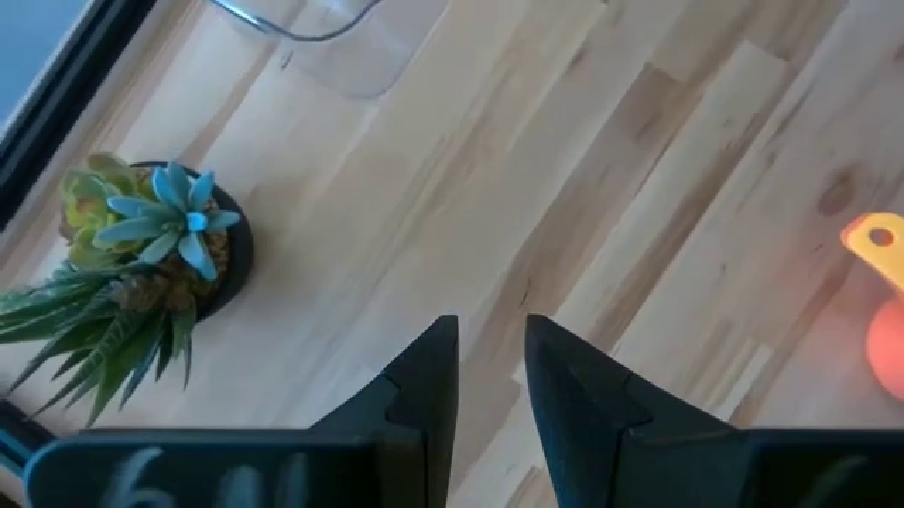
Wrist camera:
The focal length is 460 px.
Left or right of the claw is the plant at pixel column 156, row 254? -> Hmm, left.
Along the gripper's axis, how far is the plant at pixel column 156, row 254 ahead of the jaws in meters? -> Around 0.111 m to go.
